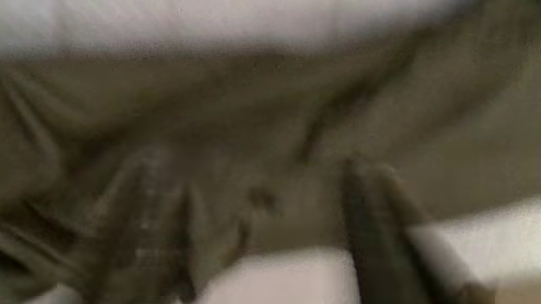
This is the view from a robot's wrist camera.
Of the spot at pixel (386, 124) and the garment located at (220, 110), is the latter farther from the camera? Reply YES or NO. NO
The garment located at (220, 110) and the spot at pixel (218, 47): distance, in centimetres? 3.6 centimetres
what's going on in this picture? a blurry close-up of some dark olive-brown fabric with folds in it, lying on a pale surface with a gripper's dark fingers over it.
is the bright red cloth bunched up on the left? the cloth isn't bright red, it's a dark olive brown.
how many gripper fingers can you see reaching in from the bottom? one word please two
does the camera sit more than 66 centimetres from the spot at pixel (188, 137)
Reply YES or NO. NO
